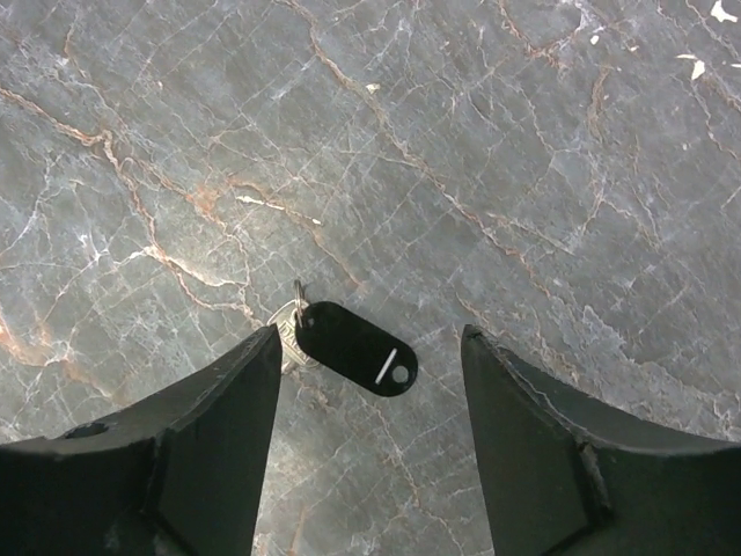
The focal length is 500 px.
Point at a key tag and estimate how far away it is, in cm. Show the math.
Location: (339, 338)
Opposite edges: (296, 314), (414, 382)
Apparent size = sqrt((414 - 296)^2 + (382 - 314)^2) = 136 px
Physical size: about 5.0 cm
Depth = focal length * physical size / apparent size = 500 * 5.0 / 136 = 18.4 cm
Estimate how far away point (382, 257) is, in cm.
18.9
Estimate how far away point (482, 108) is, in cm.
19.3
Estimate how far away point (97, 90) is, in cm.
19.2
